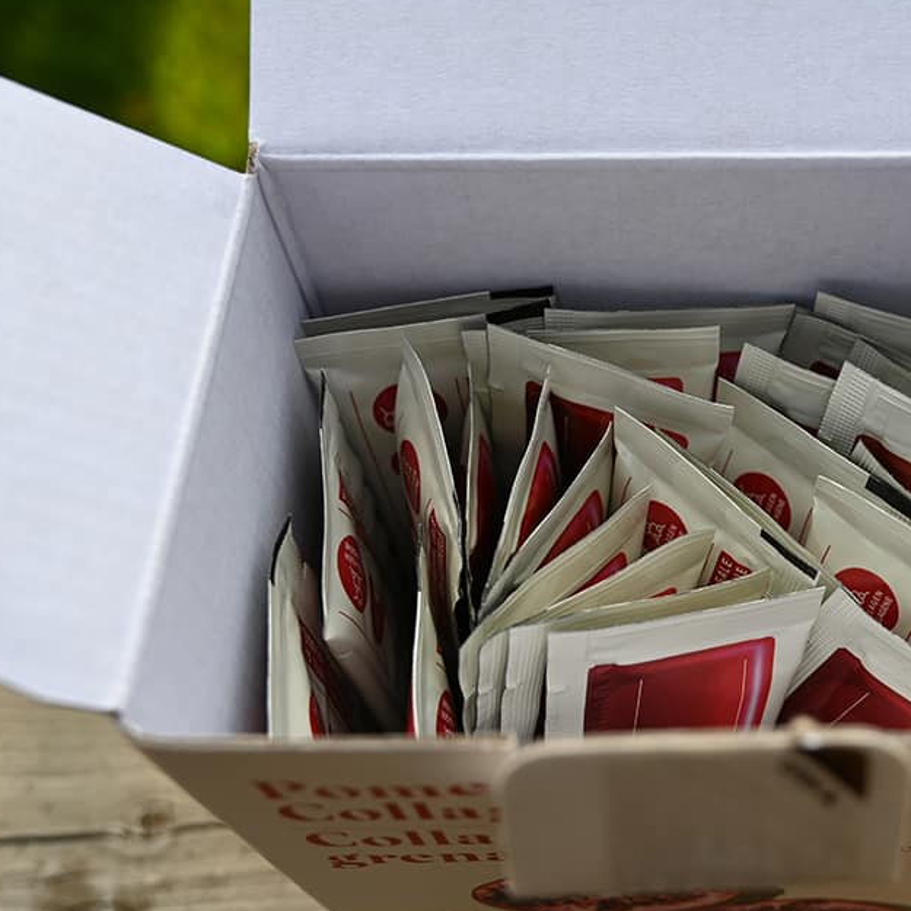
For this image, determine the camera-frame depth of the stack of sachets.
263 mm
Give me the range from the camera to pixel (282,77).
247 mm
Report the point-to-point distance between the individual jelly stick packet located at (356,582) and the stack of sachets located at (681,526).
48 mm
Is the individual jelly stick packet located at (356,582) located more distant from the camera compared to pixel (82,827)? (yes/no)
no
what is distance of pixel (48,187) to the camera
220 mm
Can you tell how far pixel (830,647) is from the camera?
252 mm
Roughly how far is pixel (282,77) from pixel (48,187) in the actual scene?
40 mm
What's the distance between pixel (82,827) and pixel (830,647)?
133 mm
